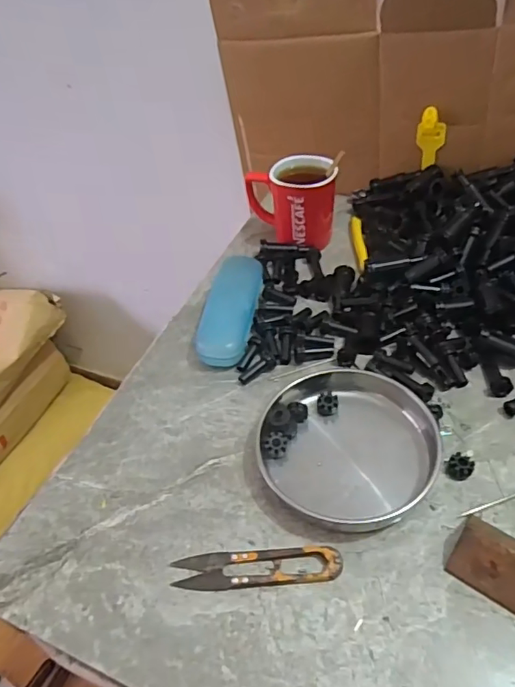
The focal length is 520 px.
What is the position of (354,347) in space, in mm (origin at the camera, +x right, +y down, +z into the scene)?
(93, 3, 495)

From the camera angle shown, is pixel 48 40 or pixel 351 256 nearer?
pixel 351 256

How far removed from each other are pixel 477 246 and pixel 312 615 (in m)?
0.395

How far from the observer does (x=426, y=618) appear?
336mm

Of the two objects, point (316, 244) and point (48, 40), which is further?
point (48, 40)

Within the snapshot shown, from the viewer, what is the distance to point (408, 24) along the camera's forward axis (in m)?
0.553

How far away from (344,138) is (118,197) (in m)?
0.529

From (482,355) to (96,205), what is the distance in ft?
2.694

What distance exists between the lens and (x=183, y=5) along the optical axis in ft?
3.098

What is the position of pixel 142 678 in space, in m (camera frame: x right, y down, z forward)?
(-0.072, 0.211, 0.325)

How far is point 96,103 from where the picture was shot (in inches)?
36.55

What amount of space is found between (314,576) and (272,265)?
35.2 cm

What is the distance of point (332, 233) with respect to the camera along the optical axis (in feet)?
2.169

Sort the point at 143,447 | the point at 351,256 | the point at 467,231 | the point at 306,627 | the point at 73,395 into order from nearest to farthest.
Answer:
the point at 306,627 < the point at 143,447 < the point at 467,231 < the point at 351,256 < the point at 73,395

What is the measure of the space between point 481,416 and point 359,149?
1.313ft

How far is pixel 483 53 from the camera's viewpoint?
1.782 ft

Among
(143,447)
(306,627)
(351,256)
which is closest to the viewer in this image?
(306,627)

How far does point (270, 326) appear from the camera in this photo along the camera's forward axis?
518 millimetres

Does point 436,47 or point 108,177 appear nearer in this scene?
point 436,47

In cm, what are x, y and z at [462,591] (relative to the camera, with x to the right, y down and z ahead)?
(13.8, 16.6, 34.7)

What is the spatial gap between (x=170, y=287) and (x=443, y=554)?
0.851 m

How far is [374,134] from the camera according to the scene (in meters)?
0.656

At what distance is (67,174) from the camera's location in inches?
39.66
